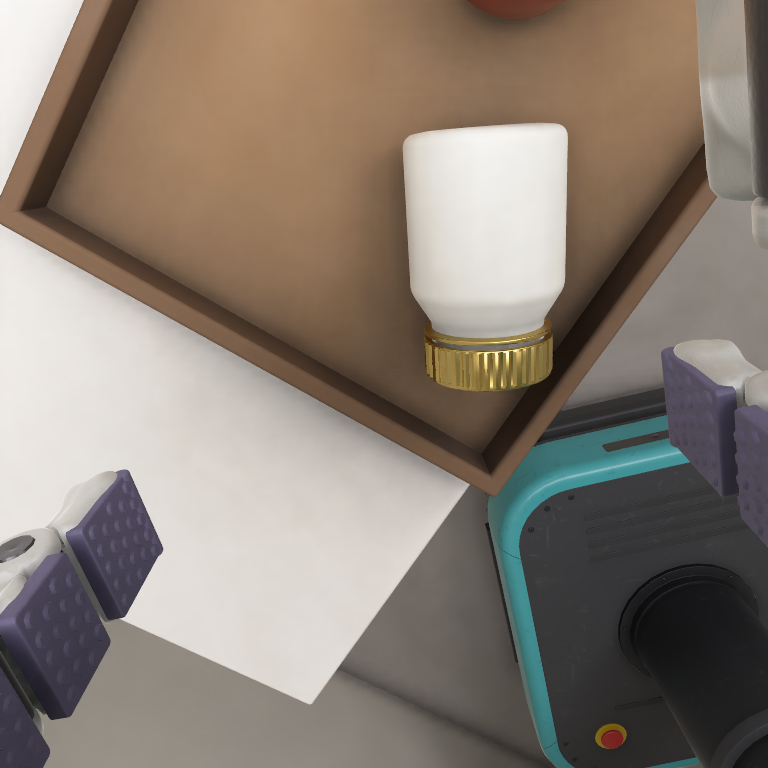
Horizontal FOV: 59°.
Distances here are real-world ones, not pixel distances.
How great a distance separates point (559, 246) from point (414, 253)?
0.05 metres

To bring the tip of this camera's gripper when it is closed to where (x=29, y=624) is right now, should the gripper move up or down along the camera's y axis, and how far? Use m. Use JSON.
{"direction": "down", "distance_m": 0.023}

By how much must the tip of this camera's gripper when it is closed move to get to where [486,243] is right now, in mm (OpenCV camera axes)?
(30, -61, 68)

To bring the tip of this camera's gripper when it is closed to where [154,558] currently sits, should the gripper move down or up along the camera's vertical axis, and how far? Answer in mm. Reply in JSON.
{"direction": "down", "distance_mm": 24}

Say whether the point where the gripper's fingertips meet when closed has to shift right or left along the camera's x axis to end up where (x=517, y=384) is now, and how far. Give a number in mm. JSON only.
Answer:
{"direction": "right", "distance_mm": 44}

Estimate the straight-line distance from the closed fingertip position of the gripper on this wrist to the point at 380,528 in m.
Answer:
0.18

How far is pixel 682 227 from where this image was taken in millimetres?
249

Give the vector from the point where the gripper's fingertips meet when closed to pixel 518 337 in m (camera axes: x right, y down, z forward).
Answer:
(0.044, -0.032, 0.085)

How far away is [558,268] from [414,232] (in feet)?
0.17

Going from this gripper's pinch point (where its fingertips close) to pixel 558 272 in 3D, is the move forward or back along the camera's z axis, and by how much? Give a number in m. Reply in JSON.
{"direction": "forward", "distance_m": 0.082}

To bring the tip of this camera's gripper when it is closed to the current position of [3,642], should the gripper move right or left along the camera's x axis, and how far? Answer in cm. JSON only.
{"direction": "left", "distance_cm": 6.5}

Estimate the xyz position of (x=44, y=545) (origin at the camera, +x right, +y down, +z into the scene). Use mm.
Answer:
(-62, 30, 124)

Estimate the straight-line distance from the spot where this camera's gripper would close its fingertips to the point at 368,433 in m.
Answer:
0.16

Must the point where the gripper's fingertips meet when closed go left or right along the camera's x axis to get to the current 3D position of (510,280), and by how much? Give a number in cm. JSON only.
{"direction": "right", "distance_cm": 3.9}

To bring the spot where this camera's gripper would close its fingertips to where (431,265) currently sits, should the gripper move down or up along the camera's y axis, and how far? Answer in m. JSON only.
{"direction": "up", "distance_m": 0.056}

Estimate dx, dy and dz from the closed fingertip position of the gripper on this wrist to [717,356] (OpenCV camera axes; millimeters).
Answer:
(60, -21, -22)

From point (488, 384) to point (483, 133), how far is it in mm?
83

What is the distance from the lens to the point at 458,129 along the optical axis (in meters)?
0.21

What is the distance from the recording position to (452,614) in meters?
1.23

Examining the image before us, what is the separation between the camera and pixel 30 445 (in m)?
0.30
